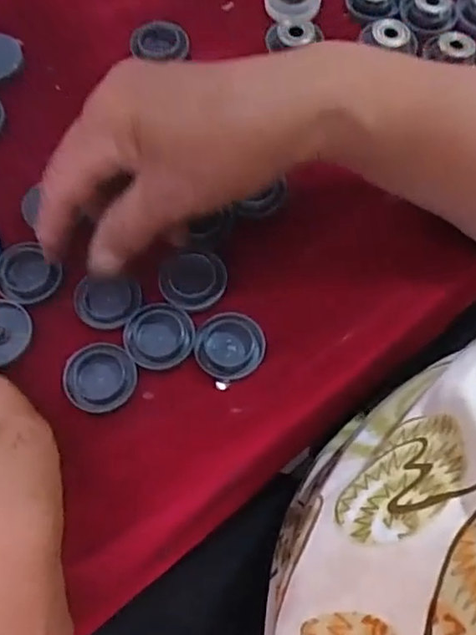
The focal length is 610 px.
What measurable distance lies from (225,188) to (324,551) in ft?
0.480

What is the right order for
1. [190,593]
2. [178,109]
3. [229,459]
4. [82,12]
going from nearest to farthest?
[178,109]
[229,459]
[190,593]
[82,12]

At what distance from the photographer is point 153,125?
0.815ft

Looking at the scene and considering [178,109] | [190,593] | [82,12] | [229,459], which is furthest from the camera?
[82,12]

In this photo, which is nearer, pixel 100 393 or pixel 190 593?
pixel 100 393

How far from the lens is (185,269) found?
30.4 cm

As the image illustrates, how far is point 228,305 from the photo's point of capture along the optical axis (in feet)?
0.989

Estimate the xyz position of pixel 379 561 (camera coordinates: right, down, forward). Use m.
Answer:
(0.047, 0.081, 0.196)

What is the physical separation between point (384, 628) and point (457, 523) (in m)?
0.040

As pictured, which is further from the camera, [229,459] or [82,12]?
[82,12]

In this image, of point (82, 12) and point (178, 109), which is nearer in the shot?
point (178, 109)

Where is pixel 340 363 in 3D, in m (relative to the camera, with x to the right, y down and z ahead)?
(0.049, 0.022, 0.292)

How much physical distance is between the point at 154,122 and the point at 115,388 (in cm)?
11.9

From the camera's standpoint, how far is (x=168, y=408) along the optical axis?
284 millimetres

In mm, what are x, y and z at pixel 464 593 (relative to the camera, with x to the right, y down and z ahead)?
(64, 78, 167)

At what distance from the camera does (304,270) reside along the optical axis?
0.308 m

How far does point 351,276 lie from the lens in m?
0.307

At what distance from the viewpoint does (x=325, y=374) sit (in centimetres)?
28.9

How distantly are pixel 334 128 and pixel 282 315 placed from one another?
3.71 inches

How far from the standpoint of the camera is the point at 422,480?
21.1 cm

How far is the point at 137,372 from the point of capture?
0.946 feet

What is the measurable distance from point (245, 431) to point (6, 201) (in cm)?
18.1

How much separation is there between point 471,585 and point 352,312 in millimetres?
156
